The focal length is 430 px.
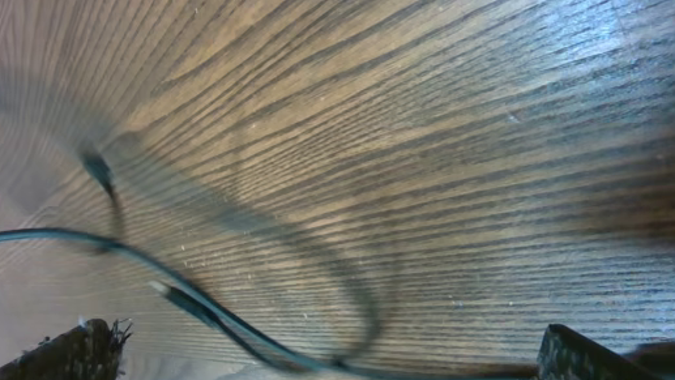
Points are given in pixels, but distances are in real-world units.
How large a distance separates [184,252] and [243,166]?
91 mm

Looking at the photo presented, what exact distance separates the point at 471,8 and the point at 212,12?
4.42 inches

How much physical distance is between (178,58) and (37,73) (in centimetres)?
18.9

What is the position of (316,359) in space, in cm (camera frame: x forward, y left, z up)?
(20.7, 1.0, -8.3)

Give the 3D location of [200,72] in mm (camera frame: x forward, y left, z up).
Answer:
(194, 63, 54)

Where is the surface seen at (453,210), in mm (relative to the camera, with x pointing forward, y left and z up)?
(137, -37, -7)

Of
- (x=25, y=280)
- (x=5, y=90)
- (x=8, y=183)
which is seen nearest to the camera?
(x=5, y=90)

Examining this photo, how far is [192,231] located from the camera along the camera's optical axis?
24.2 cm

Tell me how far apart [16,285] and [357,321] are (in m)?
0.631

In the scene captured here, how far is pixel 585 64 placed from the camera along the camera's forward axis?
10.3cm

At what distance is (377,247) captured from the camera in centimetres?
16.1

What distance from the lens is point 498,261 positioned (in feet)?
0.435

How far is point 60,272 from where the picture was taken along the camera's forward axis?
1.427ft

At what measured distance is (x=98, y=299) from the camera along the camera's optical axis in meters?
0.384

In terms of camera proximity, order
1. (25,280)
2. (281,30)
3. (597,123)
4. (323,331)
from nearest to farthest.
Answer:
(597,123) < (281,30) < (323,331) < (25,280)

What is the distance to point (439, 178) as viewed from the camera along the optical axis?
13.6 cm

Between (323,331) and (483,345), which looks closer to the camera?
(483,345)

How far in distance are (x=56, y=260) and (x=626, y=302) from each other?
48.4cm

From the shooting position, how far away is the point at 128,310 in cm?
34.4

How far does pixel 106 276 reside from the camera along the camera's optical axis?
0.353 m

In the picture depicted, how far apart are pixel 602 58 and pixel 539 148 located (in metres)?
0.026

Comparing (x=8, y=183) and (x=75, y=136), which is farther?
(x=8, y=183)

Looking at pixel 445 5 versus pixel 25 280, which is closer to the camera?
pixel 445 5
